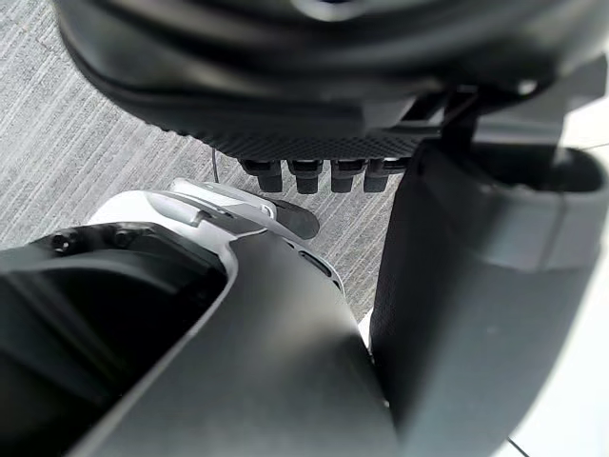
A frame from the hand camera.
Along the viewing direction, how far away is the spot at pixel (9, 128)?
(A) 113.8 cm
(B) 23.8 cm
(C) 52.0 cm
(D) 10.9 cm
(C) 52.0 cm
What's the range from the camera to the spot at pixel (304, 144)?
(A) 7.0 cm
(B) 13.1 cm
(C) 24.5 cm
(A) 7.0 cm
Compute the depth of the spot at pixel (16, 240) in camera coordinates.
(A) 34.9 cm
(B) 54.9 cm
(B) 54.9 cm
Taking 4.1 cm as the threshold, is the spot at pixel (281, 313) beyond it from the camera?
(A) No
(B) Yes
(B) Yes
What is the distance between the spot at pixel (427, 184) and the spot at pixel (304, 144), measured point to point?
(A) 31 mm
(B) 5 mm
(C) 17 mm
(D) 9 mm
(A) 31 mm
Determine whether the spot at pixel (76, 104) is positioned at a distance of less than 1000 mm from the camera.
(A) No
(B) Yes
(B) Yes
